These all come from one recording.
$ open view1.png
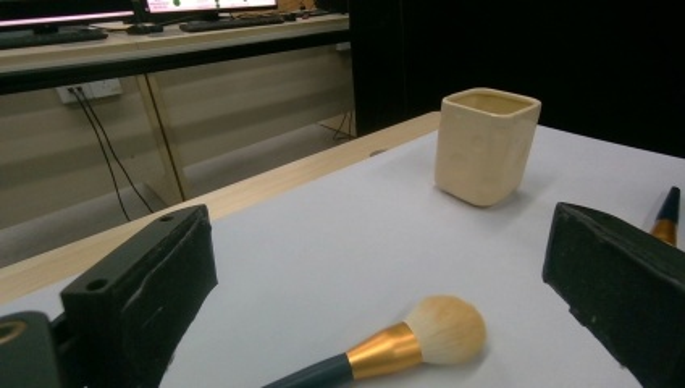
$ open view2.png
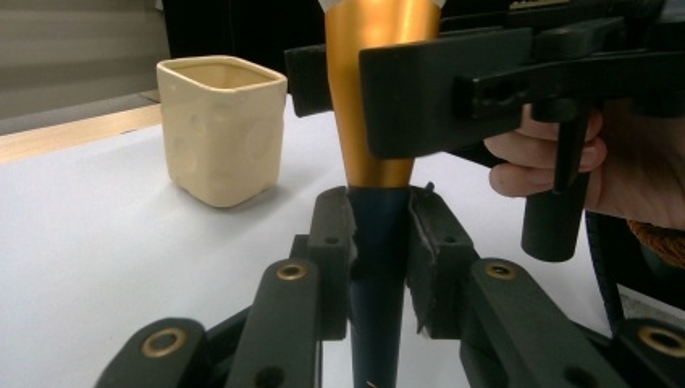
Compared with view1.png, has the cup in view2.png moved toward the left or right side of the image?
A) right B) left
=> B
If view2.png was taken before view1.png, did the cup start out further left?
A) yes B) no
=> A
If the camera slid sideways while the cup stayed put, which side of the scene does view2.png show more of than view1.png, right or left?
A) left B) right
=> B
